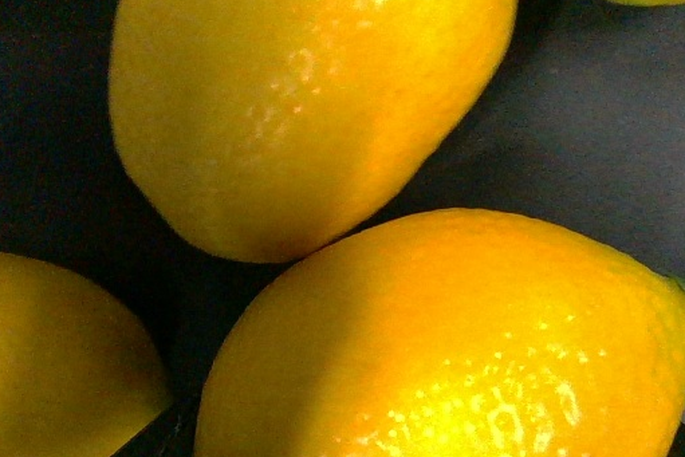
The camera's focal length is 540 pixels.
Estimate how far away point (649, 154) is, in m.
0.106
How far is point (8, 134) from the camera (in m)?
0.140
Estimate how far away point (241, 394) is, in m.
0.071
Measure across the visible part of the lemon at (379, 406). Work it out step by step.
Real size ≈ 6.8 cm
Edge pixels: (200, 406), (684, 406)
Size in pixels = 684 - 200 = 484 px
